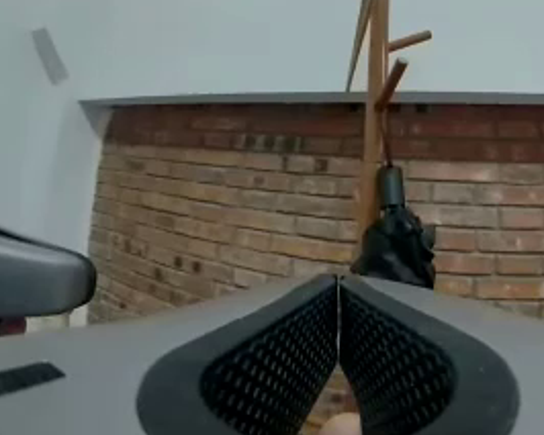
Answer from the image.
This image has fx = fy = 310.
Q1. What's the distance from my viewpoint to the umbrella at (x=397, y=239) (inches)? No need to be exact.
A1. About 13 inches.

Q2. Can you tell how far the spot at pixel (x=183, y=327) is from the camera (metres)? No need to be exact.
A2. About 0.09 metres.

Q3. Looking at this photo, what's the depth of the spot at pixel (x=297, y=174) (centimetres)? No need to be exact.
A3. About 88 centimetres.

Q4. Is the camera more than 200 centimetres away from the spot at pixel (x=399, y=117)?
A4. No.

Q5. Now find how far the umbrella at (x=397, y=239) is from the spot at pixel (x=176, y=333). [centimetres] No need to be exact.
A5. About 30 centimetres.

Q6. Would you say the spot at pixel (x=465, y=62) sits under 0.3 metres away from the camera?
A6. No.

